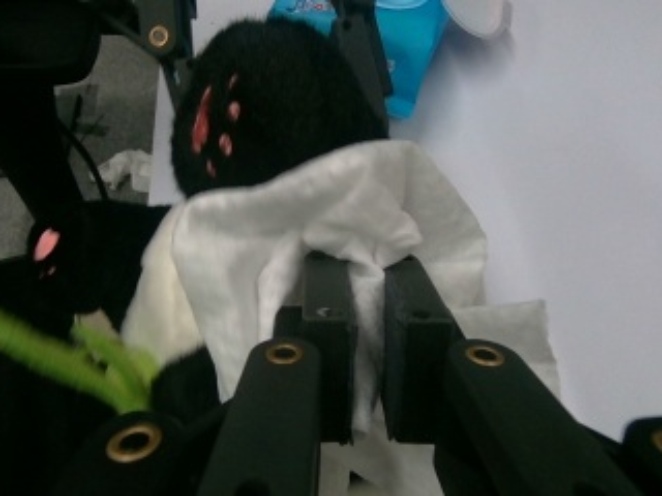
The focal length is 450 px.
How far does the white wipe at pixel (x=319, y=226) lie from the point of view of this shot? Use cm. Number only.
10.4
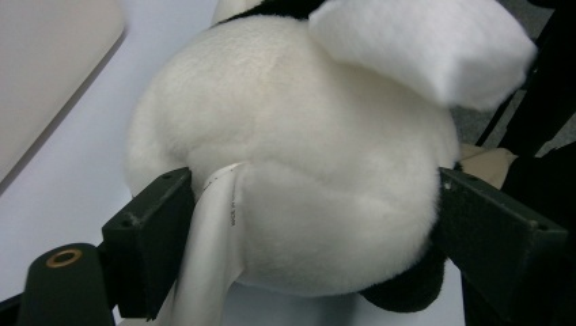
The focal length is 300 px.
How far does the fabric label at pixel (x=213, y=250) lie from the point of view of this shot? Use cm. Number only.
7.5
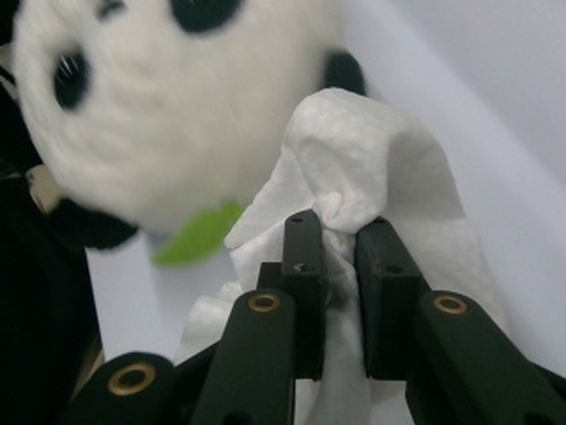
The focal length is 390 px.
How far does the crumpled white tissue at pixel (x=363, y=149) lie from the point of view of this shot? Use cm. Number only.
8.2
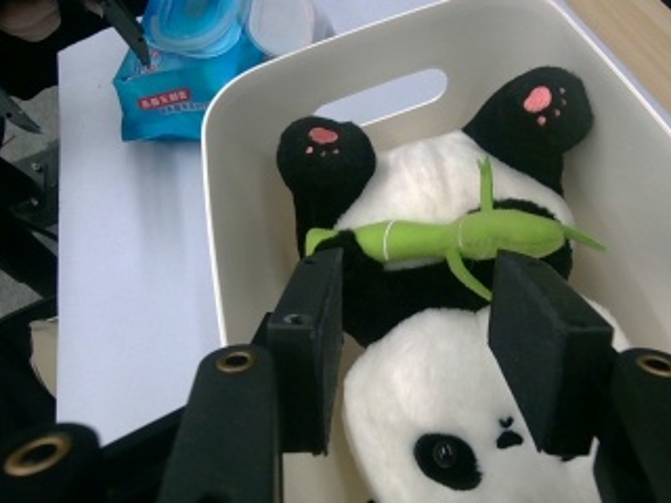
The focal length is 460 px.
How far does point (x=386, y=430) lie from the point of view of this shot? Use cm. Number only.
18.9
